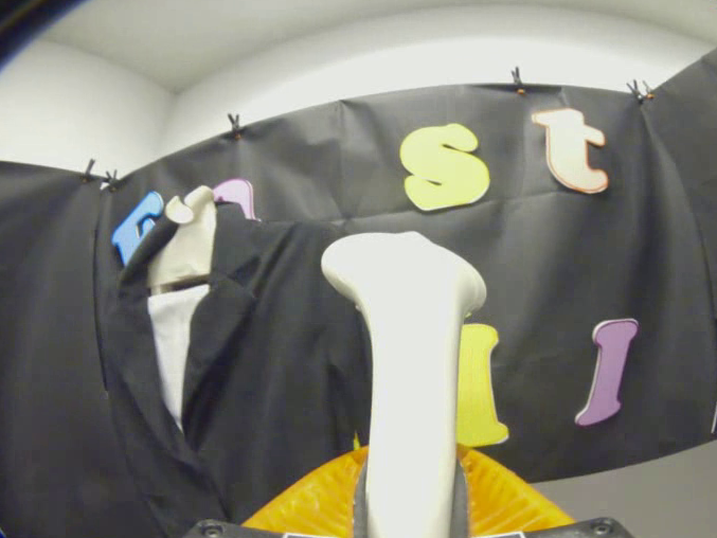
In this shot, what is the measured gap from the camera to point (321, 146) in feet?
2.777

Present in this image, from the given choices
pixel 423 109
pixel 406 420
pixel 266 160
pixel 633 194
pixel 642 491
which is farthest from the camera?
pixel 266 160

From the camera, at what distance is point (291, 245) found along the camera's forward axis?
36.8 cm

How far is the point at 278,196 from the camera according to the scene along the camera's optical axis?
2.803 feet

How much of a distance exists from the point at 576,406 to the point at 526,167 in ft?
2.099

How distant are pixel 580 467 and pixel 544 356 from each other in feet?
1.249

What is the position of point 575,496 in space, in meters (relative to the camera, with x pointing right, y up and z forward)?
(0.312, -0.383, 0.315)

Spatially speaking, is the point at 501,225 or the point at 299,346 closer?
the point at 299,346

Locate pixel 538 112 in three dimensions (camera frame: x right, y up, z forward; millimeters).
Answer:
(423, 476, 687)

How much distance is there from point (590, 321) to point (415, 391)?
26.97 inches

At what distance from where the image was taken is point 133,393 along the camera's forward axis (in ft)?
1.081

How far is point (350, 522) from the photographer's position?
0.235 ft

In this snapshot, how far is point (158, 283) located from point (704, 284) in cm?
108.6

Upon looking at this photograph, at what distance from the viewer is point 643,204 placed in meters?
0.587

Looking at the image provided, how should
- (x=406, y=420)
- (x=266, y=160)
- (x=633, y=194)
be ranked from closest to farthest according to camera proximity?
(x=406, y=420), (x=633, y=194), (x=266, y=160)

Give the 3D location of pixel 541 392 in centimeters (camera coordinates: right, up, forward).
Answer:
(38.7, -29.7, 60.7)

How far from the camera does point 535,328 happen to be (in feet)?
2.058

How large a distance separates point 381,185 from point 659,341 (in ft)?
2.603

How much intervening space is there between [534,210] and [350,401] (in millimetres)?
609

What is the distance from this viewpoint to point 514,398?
2.015 feet

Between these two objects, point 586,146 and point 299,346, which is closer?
point 299,346

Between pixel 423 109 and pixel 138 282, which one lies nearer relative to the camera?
pixel 138 282

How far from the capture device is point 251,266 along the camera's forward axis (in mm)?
356
